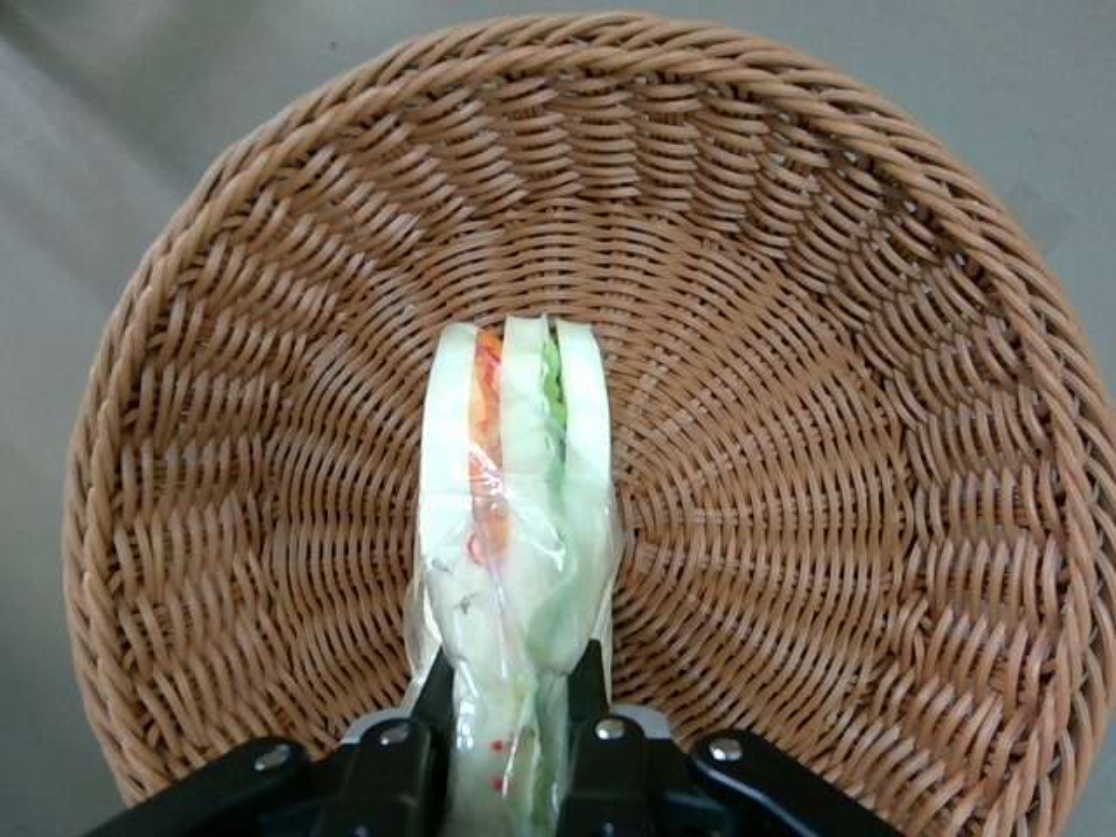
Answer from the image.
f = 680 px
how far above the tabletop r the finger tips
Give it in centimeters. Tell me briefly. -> The drop is 7.9 centimetres.
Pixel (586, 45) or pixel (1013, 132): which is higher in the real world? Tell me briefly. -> Pixel (586, 45) is higher.
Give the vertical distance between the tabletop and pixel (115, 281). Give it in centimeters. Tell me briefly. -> Its height is 0.0 centimetres.
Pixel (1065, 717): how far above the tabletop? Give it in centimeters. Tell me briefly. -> It's 6.1 centimetres up.
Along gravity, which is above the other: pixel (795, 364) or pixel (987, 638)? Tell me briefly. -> Pixel (987, 638) is higher.
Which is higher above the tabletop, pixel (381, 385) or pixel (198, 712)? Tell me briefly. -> It's pixel (198, 712).
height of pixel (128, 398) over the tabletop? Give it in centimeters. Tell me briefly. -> It's 5.3 centimetres up.
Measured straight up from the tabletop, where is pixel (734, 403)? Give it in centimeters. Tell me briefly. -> It's 1.6 centimetres up.
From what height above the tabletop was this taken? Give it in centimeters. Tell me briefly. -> The camera is at 24.2 centimetres.
